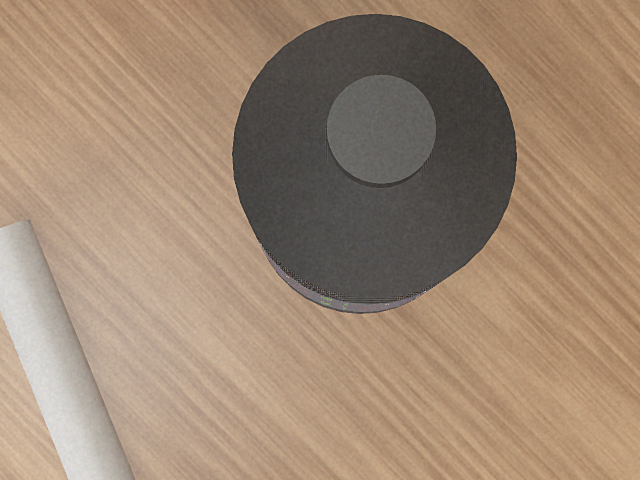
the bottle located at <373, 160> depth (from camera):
0.621 m
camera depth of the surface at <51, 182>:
0.933 m
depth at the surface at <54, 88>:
0.935 m
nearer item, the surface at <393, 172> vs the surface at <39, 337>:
the surface at <393, 172>
